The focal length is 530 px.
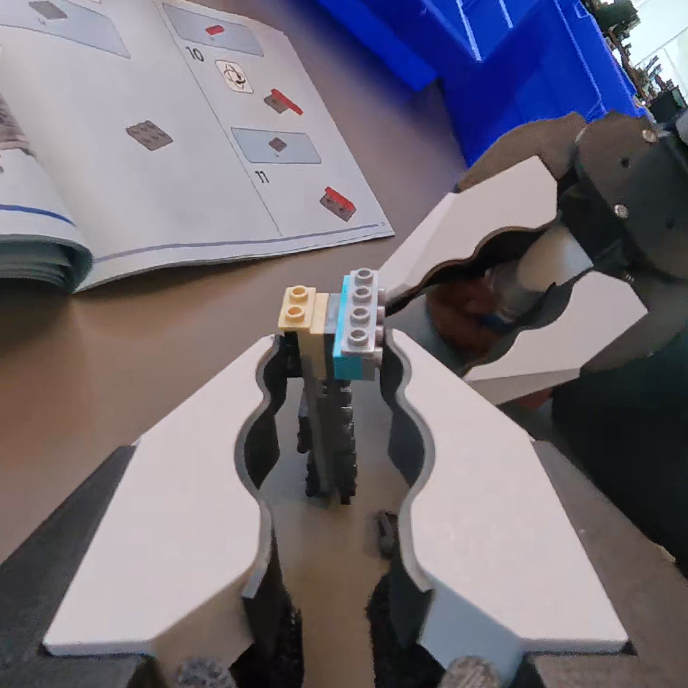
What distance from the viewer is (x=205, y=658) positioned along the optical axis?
5.7cm

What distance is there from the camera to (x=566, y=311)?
187 millimetres

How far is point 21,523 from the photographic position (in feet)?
0.38

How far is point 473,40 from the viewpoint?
0.41 meters

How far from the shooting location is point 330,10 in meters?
0.36

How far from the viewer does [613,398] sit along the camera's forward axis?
332 millimetres

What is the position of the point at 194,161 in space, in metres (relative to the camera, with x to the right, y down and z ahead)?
(-0.057, -0.067, 0.205)

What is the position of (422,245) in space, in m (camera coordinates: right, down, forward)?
(0.026, -0.031, 0.181)

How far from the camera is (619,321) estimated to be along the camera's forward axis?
0.628 feet

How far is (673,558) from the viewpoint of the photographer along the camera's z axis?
384 millimetres

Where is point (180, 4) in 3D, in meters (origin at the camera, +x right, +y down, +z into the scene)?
(-0.074, -0.149, 0.251)

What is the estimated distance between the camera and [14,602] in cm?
6.4
